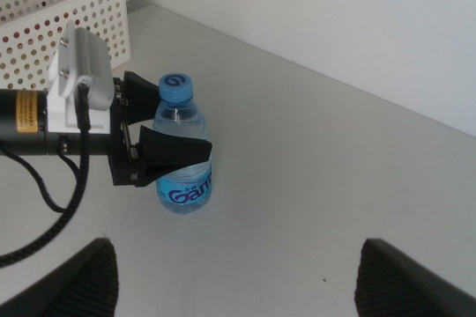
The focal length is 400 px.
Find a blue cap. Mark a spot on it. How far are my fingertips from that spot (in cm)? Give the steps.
Where the fingertips would meet: pixel (237, 268), depth ≈ 11.9 cm
Blue cap: pixel (176, 84), depth ≈ 36.4 cm
Ahead = object depth - fingertip depth = 36.4 - 11.9 = 24.5 cm
Right of the fingertips ≈ -4.0 cm
Down from the fingertips ≈ -10.1 cm
Straight-line distance = √(ahead² + right² + down²) = √(24.5² + (-4.0)² + (-10.1)²) = 26.8 cm
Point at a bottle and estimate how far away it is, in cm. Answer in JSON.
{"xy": [184, 187], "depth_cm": 42.7}
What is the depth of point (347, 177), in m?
0.52
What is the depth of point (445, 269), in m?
0.42
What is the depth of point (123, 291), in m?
0.39
